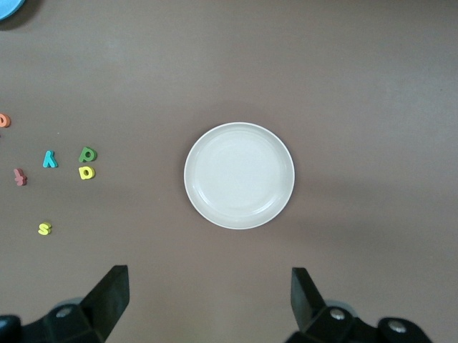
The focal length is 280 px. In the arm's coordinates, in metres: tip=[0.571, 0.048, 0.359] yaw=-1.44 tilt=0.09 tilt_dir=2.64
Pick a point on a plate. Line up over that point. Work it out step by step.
Plate: pixel (239, 167)
Going straight down, the gripper lands at: (233, 168)
Offset right in the picture ≈ 0.011 m
Offset up in the picture ≈ 0.001 m
Picture right, in the arm's axes = (cos(yaw), sin(yaw)) = (cos(-1.44), sin(-1.44)) = (0.130, -0.991)
Picture up, in the arm's axes = (-sin(yaw), cos(yaw)) = (0.991, 0.130)
Move = offset right * picture right + offset up * picture up = 0.011 * (0.130, -0.991) + 0.001 * (0.991, 0.130) = (0.002, -0.011) m
Goal = tip + move = (0.571, 0.048) + (0.002, -0.011) = (0.573, 0.037) m
Distance to move = sqrt(0.002^2 + (-0.011)^2) = 0.011 m
Lined up already (within 0.02 m)? 0.011 < 0.02, so yes
